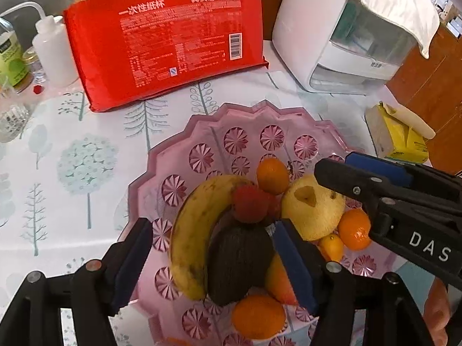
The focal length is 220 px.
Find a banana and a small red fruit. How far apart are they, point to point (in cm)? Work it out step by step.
Banana: at (205, 205), depth ~ 18.2 cm
Small red fruit: at (251, 202), depth ~ 17.7 cm
Offset across the image ~ 3.8 cm
Depth offset = 18.2 - 17.7 = 0.5 cm
Straight-line distance = sqrt(offset across the image**2 + depth offset**2) = sqrt(3.8**2 + 0.5**2) = 3.8 cm
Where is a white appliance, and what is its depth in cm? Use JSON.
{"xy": [331, 41], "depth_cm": 24.2}
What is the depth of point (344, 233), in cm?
18.4
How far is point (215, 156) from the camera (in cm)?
22.9
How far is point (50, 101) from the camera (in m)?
0.29
